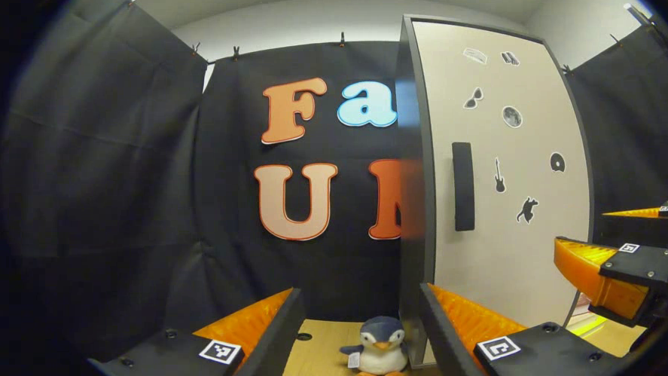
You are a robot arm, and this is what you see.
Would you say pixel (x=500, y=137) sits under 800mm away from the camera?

yes

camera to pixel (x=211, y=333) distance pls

Estimated at 8.4cm.

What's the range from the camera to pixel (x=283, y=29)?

About 104.5cm from the camera.

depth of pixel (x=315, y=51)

Close to 97.9cm.

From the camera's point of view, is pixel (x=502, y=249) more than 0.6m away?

no

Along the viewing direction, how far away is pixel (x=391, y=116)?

Maybe 89.1cm.

